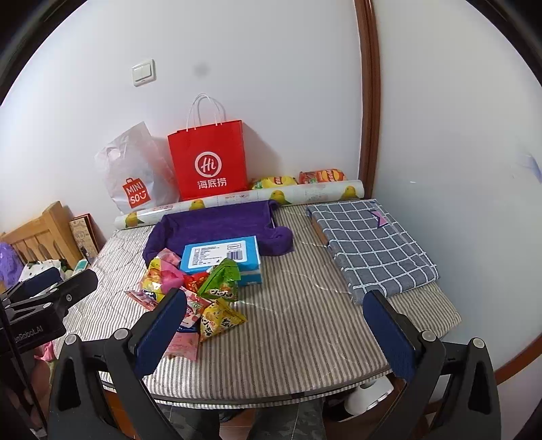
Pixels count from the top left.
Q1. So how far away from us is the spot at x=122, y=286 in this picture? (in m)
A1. 0.386 meters.

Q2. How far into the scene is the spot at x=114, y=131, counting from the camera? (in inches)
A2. 21.4 inches.

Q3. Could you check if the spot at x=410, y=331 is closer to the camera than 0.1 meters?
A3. Yes.

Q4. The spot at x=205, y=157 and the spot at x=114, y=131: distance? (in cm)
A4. 42.2 centimeters.

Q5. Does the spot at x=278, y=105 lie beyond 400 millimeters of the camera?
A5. Yes.

